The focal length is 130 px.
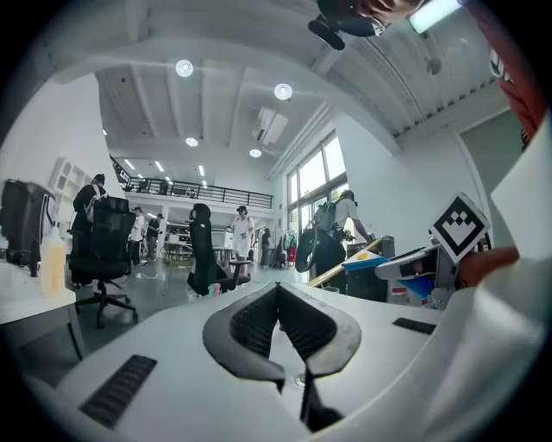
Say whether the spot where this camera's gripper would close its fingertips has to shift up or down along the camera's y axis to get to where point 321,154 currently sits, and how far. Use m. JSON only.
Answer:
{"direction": "up", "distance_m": 2.463}

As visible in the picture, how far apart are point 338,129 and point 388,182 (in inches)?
92.08

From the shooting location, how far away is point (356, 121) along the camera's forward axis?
138.2 cm

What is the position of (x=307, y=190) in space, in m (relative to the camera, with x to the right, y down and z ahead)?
(1.283, -1.154, 5.088)

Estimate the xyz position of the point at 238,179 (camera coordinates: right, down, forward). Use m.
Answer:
(-1.985, -2.103, 6.725)

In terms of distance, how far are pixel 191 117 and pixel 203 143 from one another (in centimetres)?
152.9

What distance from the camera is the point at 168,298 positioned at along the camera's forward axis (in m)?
1.371

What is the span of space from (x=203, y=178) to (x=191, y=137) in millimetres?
2115

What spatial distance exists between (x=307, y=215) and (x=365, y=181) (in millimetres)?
2603

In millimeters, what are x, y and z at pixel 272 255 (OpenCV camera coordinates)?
(-151, 1623, 5753)

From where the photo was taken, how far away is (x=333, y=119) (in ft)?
11.231

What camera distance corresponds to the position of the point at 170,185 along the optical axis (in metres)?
5.519

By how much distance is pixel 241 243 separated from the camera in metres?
2.682

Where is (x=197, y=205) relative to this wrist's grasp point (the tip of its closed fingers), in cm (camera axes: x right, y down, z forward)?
(-77.9, -19.2, 106.2)

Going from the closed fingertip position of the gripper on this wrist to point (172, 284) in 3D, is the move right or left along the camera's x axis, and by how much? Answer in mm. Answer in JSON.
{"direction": "left", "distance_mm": 1954}

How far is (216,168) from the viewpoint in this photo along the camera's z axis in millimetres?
6280

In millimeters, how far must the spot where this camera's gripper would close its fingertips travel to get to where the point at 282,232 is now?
5642

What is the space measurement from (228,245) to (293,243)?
3.314 metres

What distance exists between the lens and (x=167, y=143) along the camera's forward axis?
200.53 inches

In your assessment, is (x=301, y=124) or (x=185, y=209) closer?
(x=301, y=124)

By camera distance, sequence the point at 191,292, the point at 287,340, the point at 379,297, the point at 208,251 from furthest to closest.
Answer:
1. the point at 191,292
2. the point at 379,297
3. the point at 208,251
4. the point at 287,340

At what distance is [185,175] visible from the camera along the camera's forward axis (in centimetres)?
574.9

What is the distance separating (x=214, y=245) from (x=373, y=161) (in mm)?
3597

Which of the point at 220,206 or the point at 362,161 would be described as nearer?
the point at 362,161

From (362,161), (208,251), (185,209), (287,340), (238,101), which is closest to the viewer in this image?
(287,340)

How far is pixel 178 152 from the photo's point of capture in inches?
212.87
